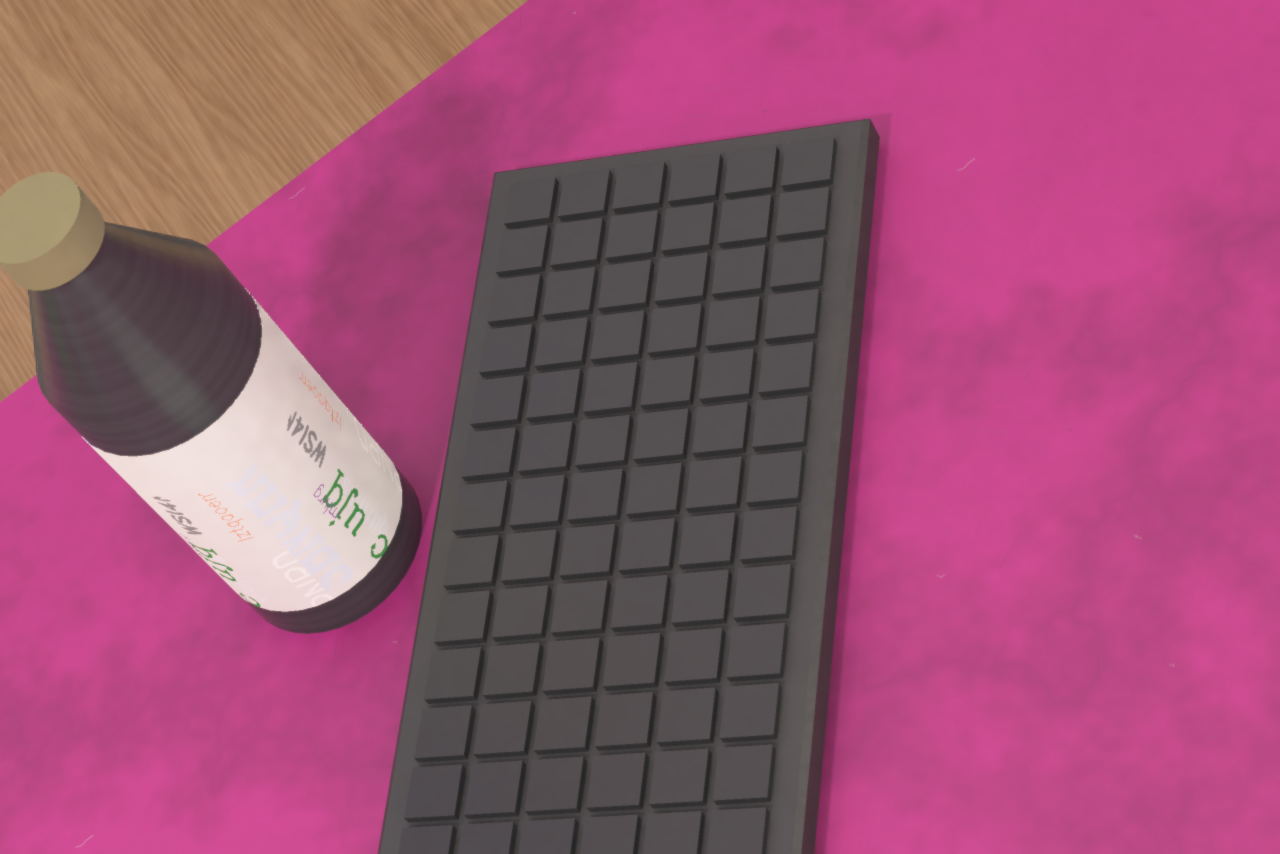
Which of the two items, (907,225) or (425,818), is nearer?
(425,818)

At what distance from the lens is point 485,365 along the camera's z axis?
0.948 m

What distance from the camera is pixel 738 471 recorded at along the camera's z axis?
0.890 m

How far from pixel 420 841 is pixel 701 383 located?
0.162 meters

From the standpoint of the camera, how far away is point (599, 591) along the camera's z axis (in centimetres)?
88.6

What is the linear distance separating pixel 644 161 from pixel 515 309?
0.065 m

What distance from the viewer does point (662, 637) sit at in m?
0.872

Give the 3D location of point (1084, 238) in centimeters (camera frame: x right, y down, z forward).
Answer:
(13.3, -5.7, 90.9)

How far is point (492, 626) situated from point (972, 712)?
149 millimetres

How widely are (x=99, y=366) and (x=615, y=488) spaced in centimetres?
16.2

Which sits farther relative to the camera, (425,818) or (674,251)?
(674,251)

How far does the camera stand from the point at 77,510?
3.294 ft

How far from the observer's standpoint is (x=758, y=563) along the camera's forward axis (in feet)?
2.868

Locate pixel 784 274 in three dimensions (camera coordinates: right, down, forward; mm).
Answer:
(44, -46, 923)

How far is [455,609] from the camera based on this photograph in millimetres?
902

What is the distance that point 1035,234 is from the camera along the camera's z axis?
917 mm
